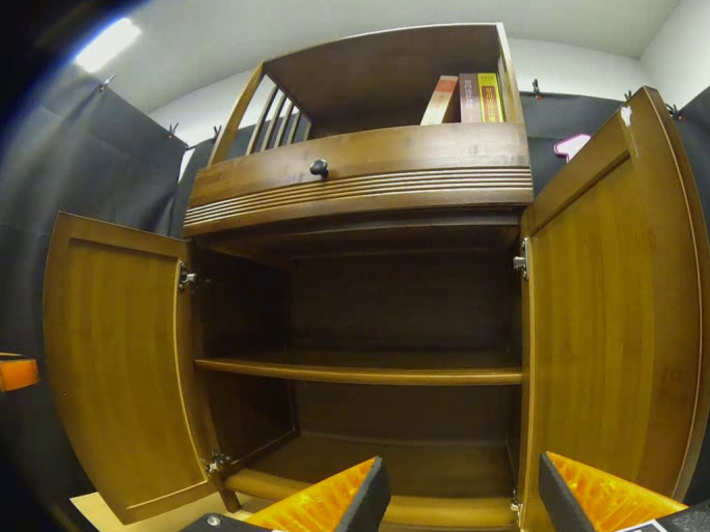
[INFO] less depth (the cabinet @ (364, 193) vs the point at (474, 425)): cabinet @ (364, 193)
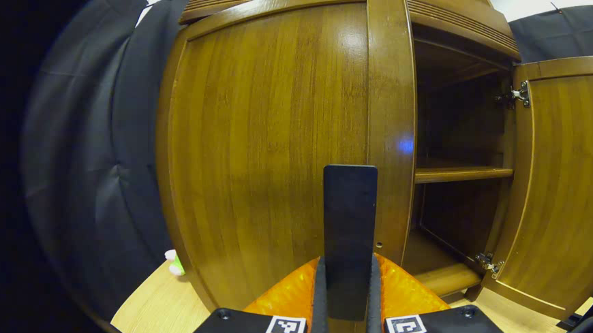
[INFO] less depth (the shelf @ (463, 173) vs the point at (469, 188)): shelf @ (463, 173)
